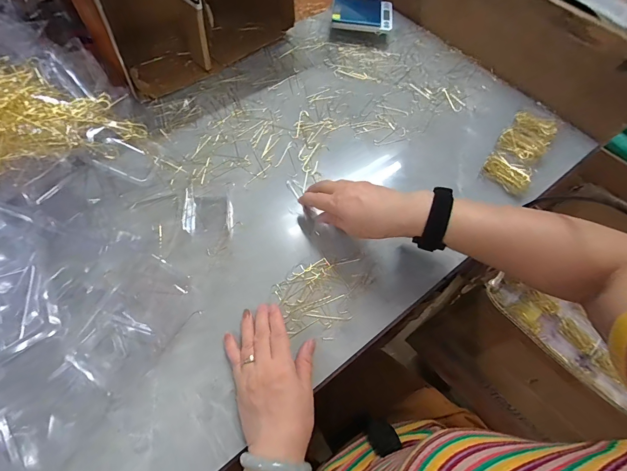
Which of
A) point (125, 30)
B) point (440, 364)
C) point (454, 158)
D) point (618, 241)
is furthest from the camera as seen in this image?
point (440, 364)

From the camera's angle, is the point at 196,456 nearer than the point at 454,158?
Yes

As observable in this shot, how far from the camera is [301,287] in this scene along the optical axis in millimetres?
425

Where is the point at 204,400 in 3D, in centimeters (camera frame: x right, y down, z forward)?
(-11.9, 18.1, 35.9)

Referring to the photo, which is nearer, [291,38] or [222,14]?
[291,38]

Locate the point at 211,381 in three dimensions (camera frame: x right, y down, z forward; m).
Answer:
(-0.114, 0.164, 0.368)

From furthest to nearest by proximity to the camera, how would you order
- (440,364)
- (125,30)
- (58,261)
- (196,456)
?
(440,364) → (125,30) → (58,261) → (196,456)

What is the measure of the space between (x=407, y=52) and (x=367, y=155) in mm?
334

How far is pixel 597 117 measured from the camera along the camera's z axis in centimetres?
60.9

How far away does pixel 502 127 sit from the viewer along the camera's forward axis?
0.58 metres

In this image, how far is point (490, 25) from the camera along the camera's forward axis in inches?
27.24

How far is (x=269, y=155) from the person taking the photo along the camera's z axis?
1.755ft

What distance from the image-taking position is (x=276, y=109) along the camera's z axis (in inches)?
23.44

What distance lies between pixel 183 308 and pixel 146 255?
9.7 centimetres

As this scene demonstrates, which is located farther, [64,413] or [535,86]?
[535,86]

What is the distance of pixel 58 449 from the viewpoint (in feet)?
1.09

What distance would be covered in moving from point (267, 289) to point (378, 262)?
0.505 ft

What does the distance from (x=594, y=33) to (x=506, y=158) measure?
0.23m

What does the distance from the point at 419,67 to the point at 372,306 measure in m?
0.54

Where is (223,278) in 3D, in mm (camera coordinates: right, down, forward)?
(-117, 56, 427)

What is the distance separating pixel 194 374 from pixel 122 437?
0.09 meters

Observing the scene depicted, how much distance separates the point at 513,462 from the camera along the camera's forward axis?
0.23 metres

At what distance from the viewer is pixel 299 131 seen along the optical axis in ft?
1.85
